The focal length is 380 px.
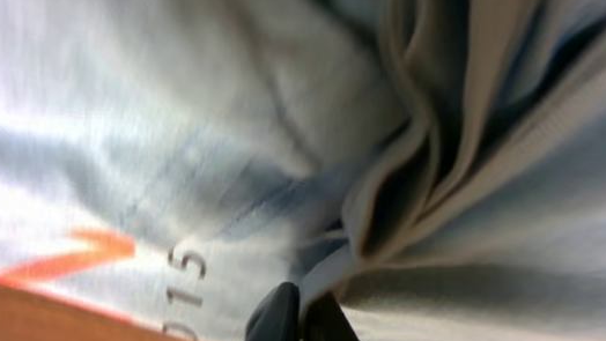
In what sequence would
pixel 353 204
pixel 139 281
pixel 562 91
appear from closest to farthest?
pixel 562 91
pixel 353 204
pixel 139 281

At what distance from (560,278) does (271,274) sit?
8.2 cm

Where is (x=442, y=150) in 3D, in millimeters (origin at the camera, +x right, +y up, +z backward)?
(30, 4, -81)

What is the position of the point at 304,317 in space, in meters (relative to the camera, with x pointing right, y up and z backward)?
(0.000, -0.031, -0.080)

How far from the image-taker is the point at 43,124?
92 millimetres

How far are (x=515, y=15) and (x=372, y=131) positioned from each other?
0.110ft

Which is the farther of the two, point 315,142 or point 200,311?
point 200,311

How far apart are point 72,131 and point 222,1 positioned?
0.052 metres

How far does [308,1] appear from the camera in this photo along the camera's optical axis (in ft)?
0.229

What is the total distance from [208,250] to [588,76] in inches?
4.09

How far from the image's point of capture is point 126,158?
0.095 metres

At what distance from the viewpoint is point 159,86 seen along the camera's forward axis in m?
0.082

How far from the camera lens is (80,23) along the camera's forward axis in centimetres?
7.6

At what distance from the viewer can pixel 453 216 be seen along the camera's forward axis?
3.62 inches

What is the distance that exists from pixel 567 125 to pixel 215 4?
0.240ft

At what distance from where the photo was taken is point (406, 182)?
8.6 cm

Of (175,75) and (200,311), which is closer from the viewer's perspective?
(175,75)

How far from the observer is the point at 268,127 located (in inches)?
3.31

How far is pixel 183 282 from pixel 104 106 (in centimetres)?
7.0

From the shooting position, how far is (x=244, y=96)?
8.1 centimetres

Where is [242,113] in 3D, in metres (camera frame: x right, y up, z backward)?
(-0.013, 0.013, -0.083)

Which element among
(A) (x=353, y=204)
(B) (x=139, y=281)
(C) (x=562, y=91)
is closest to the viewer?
(C) (x=562, y=91)

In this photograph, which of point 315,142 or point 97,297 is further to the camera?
point 97,297
